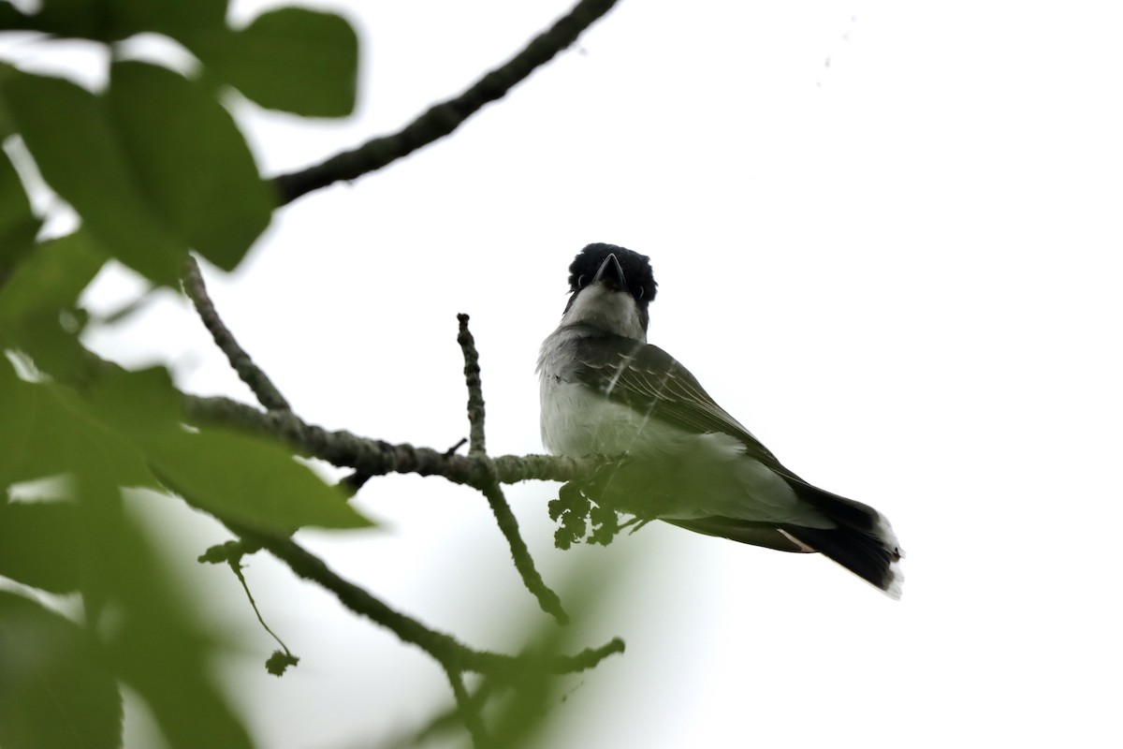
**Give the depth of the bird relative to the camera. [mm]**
580

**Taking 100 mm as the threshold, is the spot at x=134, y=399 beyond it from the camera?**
yes

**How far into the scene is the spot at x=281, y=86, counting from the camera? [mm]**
203

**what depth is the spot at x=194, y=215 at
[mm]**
201

